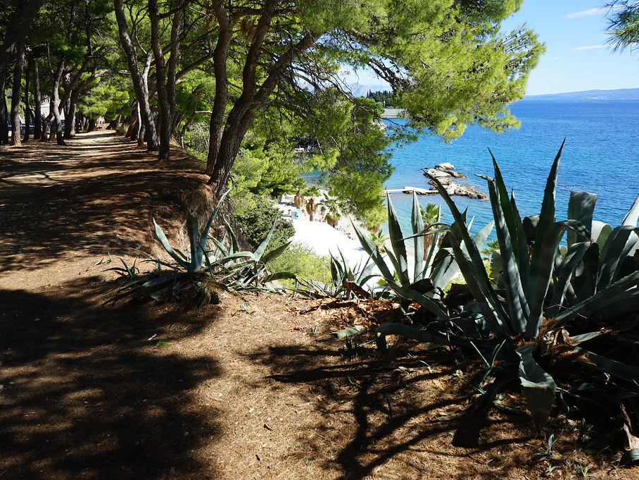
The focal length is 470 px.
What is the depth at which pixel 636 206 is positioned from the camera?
271 cm

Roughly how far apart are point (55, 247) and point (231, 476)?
16.6 feet

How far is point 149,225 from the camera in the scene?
24.3 ft

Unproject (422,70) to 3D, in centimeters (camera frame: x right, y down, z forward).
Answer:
(168, -274, 771)

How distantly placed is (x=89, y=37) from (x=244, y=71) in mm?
10965

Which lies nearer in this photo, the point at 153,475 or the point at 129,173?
the point at 153,475

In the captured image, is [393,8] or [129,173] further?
[129,173]

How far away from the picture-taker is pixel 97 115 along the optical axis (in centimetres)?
4184

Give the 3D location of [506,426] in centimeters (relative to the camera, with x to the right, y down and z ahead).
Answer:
(81, 80, 205)

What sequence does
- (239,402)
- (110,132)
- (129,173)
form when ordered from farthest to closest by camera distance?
(110,132) → (129,173) → (239,402)

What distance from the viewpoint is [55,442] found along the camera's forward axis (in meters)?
2.22

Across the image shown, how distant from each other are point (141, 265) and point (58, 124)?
19.0m

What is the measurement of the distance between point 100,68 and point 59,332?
2486 cm

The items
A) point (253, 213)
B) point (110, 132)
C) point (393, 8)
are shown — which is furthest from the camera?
point (110, 132)

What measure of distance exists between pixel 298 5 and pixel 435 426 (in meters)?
6.46

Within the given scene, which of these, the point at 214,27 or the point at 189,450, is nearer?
the point at 189,450

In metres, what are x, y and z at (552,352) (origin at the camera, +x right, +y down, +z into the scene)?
(1.07, 0.52, 2.18)

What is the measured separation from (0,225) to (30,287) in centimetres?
294

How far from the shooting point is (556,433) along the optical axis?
1984 mm

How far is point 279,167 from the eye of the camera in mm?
23447

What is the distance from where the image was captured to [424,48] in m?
7.53

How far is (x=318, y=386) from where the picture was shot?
2529 mm

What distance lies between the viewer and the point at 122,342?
322cm
